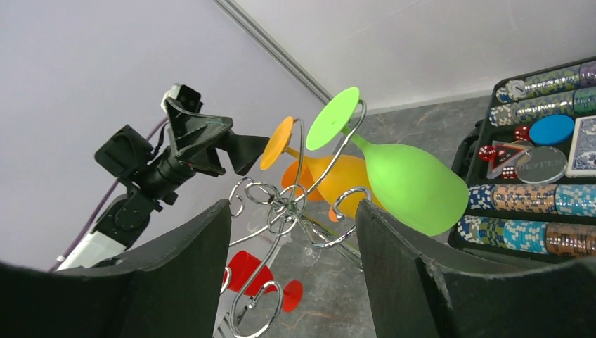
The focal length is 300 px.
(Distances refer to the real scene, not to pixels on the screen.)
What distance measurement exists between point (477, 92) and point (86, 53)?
86.9 cm

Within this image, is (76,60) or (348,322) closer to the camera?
(348,322)

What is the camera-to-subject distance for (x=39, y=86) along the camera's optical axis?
64.5 centimetres

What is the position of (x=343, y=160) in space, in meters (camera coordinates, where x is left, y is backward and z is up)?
(-0.062, -0.402, 0.012)

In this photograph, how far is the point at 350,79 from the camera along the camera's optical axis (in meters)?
0.86

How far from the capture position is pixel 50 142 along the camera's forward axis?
0.66 m

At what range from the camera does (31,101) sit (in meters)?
0.64

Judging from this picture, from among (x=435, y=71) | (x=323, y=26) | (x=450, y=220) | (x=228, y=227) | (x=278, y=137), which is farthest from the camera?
(x=323, y=26)

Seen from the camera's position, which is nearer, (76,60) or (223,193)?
(76,60)

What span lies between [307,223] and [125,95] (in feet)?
2.09

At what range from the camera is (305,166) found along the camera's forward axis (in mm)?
398

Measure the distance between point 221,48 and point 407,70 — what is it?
495 millimetres

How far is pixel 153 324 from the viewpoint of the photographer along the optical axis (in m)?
0.07

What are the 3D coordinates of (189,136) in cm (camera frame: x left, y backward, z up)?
(13.8, -39.1, 4.3)

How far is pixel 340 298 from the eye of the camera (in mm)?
605

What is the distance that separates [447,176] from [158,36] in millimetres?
749

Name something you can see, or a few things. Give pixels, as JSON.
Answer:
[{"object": "green glass", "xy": [411, 183]}]

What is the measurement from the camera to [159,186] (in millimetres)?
437
